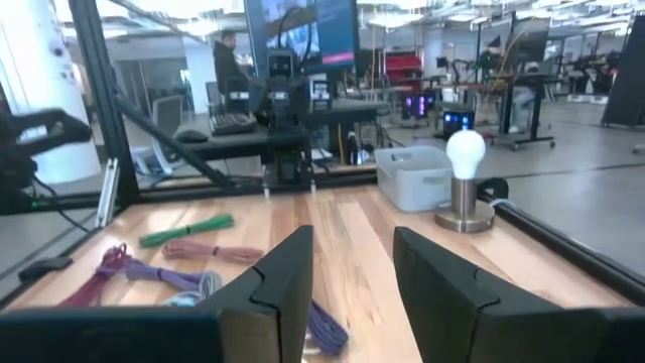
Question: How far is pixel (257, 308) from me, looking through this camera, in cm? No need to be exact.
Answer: 6 cm

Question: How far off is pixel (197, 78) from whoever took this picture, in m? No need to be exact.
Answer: 4.30 m

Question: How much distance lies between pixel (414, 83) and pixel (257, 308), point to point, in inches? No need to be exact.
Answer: 209 in

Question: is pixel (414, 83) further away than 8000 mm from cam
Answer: no

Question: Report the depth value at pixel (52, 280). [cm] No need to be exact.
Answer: 45 cm

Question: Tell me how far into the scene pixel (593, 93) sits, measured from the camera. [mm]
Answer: 4916 mm

